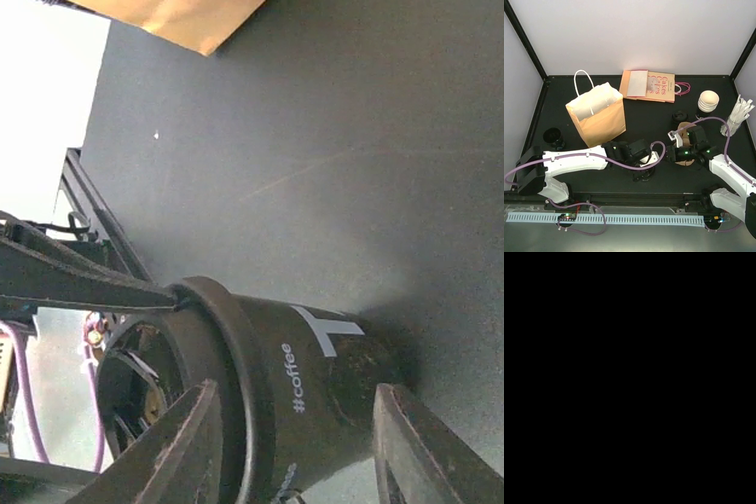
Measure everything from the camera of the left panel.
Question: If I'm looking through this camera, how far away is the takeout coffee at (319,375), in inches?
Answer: Approx. 6.1 in.

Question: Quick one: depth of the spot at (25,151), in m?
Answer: Approx. 0.708 m.

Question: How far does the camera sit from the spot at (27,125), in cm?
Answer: Approx. 69.2 cm.

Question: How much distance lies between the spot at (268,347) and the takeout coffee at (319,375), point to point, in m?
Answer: Approx. 0.021 m.

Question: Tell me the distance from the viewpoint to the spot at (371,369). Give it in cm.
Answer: Approx. 17.7 cm.

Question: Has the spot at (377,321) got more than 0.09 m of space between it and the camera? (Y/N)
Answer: Y.

